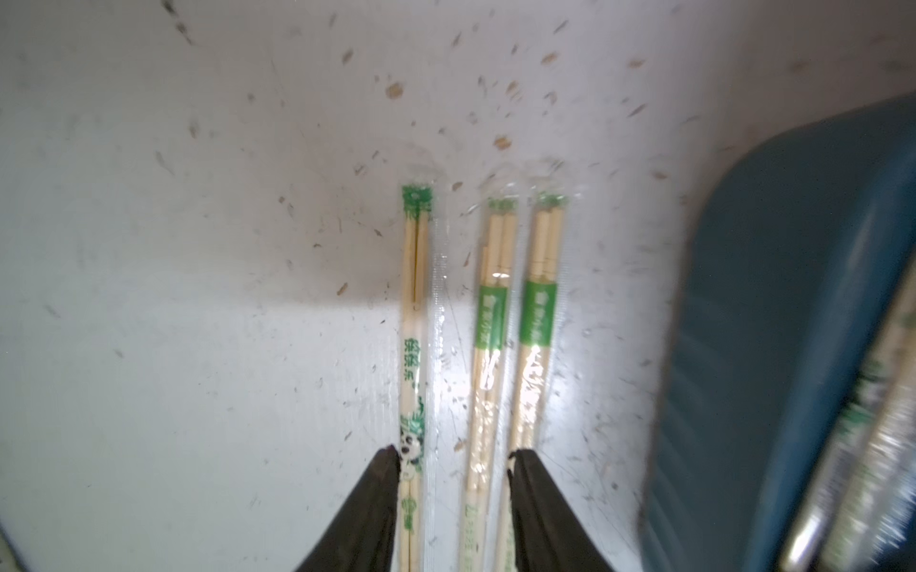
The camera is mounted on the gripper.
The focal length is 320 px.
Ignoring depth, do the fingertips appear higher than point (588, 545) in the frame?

yes

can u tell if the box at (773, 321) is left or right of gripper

right

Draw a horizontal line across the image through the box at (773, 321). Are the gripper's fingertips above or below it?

below

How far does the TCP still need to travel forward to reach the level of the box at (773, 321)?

0.013 m

